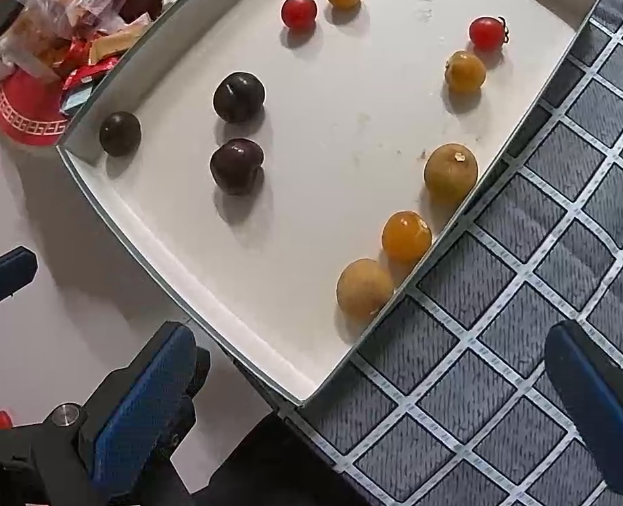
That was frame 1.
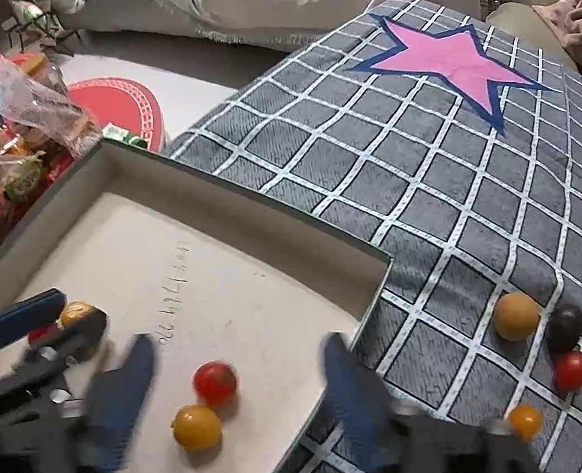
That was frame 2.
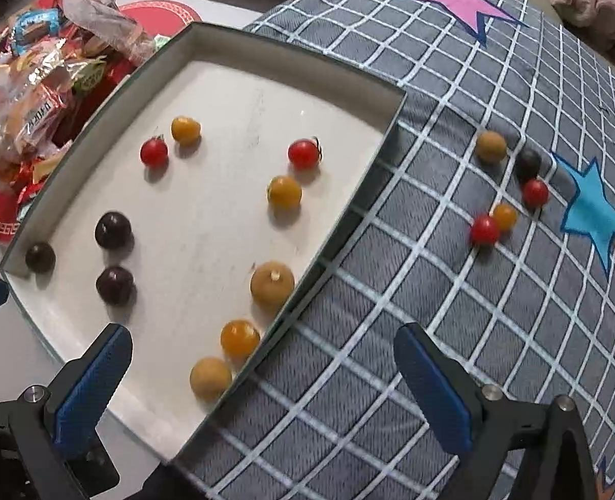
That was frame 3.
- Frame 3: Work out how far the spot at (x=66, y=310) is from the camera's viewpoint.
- 187 mm
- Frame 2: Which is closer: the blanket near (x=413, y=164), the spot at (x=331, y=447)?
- The spot at (x=331, y=447)
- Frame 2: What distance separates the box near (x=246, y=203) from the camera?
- 183 mm
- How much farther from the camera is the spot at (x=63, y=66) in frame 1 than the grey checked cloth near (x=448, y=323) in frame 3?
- 275 mm
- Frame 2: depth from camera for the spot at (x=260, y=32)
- 1016 mm
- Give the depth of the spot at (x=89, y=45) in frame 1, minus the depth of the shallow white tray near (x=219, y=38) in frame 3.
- 227 mm
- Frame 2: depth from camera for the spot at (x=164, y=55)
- 1472 mm
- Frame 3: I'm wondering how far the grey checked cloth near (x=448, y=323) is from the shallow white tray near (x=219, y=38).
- 296 mm
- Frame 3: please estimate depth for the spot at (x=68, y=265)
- 196 mm
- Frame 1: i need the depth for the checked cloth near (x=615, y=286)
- 172 mm
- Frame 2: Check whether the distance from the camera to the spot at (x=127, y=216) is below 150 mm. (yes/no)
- No
